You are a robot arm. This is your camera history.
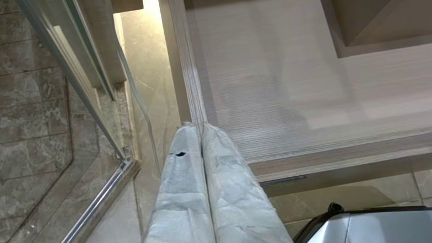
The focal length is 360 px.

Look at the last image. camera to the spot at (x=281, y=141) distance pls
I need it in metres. 0.524 m
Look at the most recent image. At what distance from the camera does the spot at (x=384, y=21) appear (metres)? 0.524 m
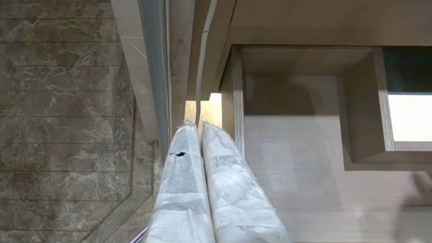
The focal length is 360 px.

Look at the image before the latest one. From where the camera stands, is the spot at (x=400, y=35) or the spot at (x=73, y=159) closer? the spot at (x=400, y=35)
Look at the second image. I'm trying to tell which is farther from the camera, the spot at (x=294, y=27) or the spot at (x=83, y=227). the spot at (x=83, y=227)
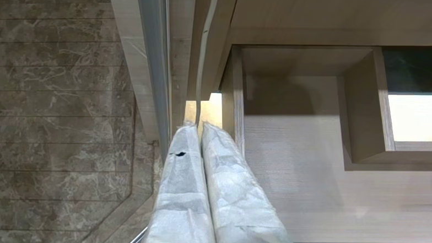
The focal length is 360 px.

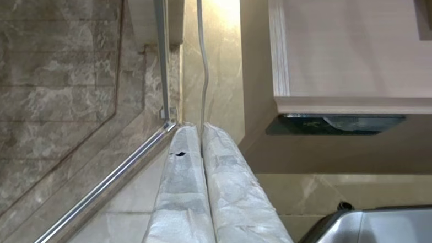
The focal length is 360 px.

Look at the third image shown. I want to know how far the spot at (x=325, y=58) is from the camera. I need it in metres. 0.749 m
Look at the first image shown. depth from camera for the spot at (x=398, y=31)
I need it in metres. 0.566 m
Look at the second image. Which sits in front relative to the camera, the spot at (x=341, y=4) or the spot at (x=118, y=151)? the spot at (x=341, y=4)
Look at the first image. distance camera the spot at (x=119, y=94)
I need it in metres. 0.755 m
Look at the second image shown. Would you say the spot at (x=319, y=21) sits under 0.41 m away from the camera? no
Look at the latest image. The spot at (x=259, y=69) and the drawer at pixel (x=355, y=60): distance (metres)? 0.185 m
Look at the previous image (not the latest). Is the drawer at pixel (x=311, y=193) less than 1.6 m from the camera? yes
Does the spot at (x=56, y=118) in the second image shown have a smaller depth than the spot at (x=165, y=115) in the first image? no
